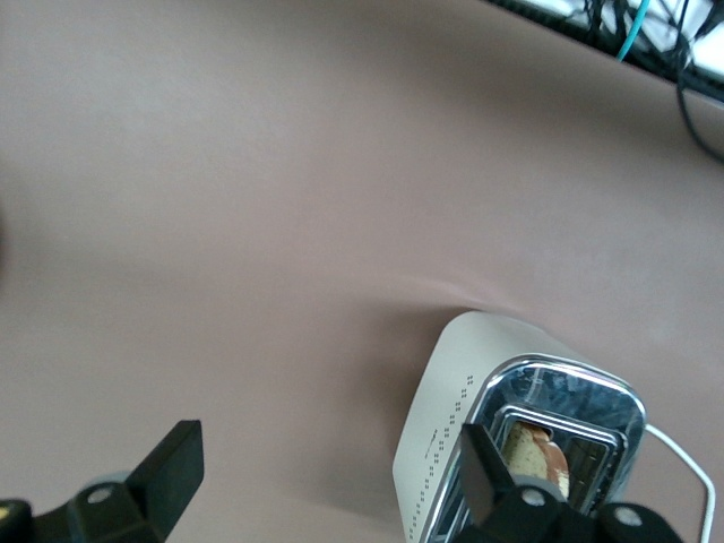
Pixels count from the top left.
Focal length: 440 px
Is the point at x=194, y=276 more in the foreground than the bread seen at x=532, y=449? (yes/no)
No

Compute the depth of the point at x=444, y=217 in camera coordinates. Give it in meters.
0.503 metres

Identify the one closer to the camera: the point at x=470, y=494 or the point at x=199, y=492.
The point at x=470, y=494

